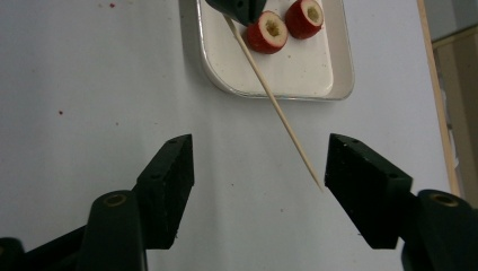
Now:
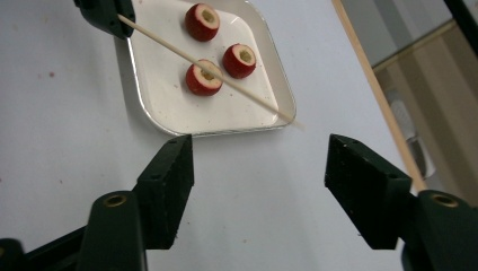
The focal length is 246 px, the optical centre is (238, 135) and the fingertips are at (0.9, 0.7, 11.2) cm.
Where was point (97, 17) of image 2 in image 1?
out of view
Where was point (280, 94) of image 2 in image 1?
[338, 63]
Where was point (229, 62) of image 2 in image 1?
[294, 19]
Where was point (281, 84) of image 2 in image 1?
[341, 51]
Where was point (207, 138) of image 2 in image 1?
[261, 100]
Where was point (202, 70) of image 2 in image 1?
[267, 24]
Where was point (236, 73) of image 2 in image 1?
[298, 33]
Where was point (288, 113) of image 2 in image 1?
[343, 86]
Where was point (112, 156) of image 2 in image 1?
[166, 104]
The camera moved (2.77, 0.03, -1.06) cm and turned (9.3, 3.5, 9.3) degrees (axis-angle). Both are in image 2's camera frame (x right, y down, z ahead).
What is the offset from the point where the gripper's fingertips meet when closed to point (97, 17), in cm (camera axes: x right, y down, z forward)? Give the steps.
In image 1: out of view, so can't triangulate
Depth ≈ 12.8 cm
Right of the camera = (x - centre x) · depth / focal length = (97 - 238) · 12.8 / 246 = -7.3 cm
Down from the camera = (y - centre y) · depth / focal length = (17 - 135) · 12.8 / 246 = -6.1 cm
Offset = (right, down, depth) - fingertips = (-7.3, -6.1, 12.8) - (0.9, 0.7, 11.2) = (-8.2, -6.8, 1.6) cm
Is that point where the fingertips would close? no
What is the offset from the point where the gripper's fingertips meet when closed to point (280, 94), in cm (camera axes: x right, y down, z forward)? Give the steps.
In image 1: (338, 63)
Lens distortion: small
With the camera's turn undone = (338, 63) rotated by (-9.3, -3.5, -9.3) degrees = (309, 93)
Disparity in x = 309 - 280 = 29 px
Pixels from centre = 309 - 238 = 71 px
Depth = (focal length · move right - pixels from centre · move ahead) / disparity = (246 · 2.77 - 71 · (-1.06)) / 29 = (681.42 - (-75.26)) / 29 = 756.68 / 29 = 26.1 cm
Right of the camera = (x - centre x) · depth / focal length = (280 - 238) · 26.1 / 246 = 4.5 cm
Down from the camera = (y - centre y) · depth / focal length = (94 - 135) · 26.1 / 246 = -4.4 cm
Offset = (right, down, depth) - fingertips = (4.5, -4.4, 26.1) - (0.9, 0.7, 11.2) = (3.6, -5.1, 14.9) cm
Is that point where the fingertips would close? no
